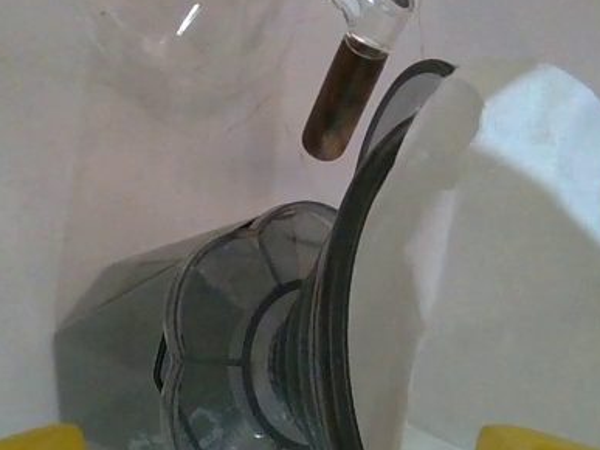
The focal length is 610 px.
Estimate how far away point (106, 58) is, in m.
0.275
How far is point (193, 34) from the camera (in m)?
0.304
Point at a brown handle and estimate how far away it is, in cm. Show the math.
Pixel: (358, 62)
Opposite edges: (320, 91), (363, 110)
Apparent span = sqrt((363 - 320)^2 + (110 - 91)^2) = 47 px
Actual span ≈ 2.0 cm
Depth = focal length * actual span / apparent span = 610 * 2.0 / 47 = 26.0 cm
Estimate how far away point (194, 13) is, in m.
0.307
